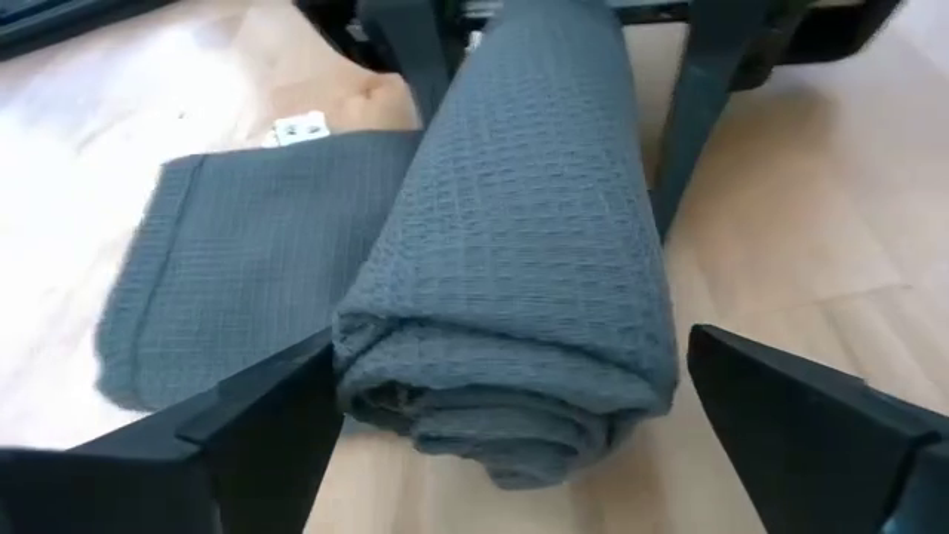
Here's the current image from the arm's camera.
[request] Tell me the sideways offset of the towel at (518, 254) relative to the end effector. Use cm. Answer in a sentence.
[reply] The horizontal offset in the image from the tool tip to the towel at (518, 254) is 0.3 cm to the left.
